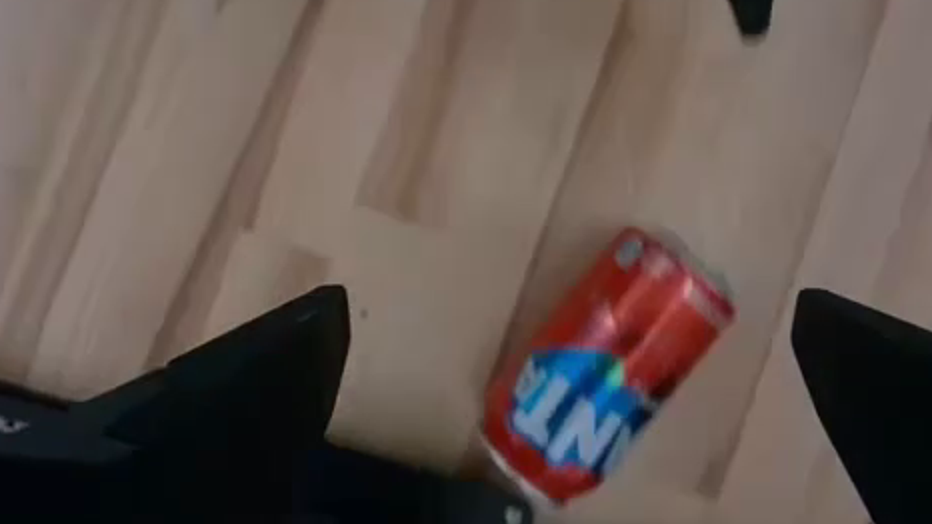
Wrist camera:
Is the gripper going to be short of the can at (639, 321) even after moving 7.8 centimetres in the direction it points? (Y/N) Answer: Y.
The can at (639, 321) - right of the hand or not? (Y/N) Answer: Y.
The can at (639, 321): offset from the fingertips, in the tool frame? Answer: Right by 3.8 centimetres, down by 8.0 centimetres, forward by 14.0 centimetres.
